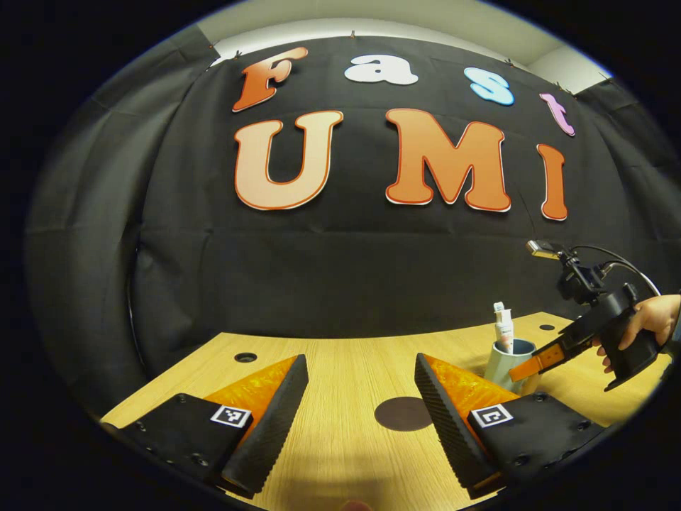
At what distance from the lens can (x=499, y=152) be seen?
50.2cm

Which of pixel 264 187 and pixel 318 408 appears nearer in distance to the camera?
pixel 318 408

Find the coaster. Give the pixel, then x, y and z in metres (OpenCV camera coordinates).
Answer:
[401, 413], at (0.092, 0.299, 0.274)

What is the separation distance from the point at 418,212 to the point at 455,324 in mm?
415

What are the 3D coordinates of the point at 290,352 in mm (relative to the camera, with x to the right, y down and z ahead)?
(-137, 286, 529)

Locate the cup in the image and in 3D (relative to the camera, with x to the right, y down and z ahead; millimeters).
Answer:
(502, 364), at (261, 205, 254)

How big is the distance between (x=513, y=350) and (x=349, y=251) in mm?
471

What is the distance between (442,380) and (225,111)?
3.062ft

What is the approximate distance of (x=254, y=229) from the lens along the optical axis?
593 millimetres

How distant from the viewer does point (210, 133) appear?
21.57 inches

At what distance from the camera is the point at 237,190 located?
584 millimetres

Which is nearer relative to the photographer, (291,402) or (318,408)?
(291,402)

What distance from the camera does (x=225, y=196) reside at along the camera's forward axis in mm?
589

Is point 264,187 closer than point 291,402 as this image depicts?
No

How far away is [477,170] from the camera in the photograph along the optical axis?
1.713ft

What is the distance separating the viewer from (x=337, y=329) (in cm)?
62.2

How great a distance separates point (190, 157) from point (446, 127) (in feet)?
2.542

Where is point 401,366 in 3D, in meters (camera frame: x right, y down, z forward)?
(0.135, 0.293, 0.446)

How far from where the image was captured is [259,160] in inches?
22.37
